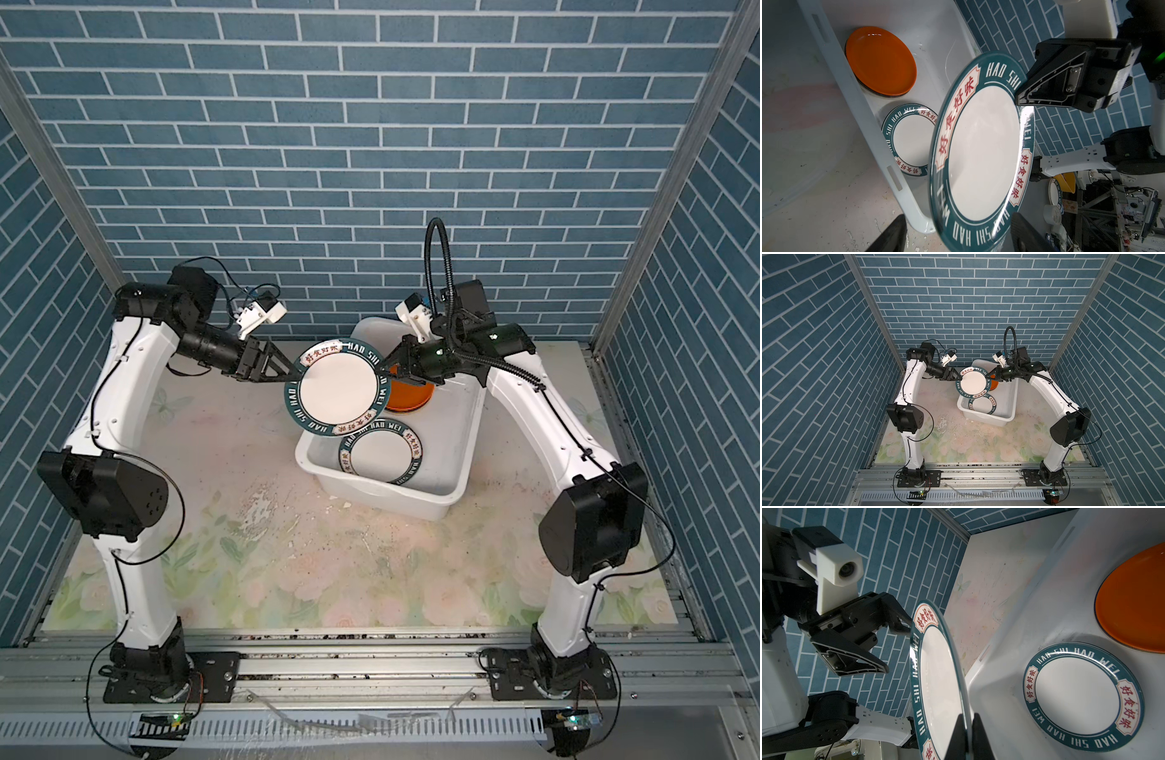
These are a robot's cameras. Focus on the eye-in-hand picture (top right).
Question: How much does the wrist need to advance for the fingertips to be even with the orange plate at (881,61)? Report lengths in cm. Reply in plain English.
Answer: The approach-axis offset between the TCP and the orange plate at (881,61) is 32.7 cm.

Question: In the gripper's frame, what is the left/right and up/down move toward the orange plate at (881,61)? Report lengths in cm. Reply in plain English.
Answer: Lining the jaws up with the orange plate at (881,61) requires a translation of 18.3 cm left and 9.0 cm up.

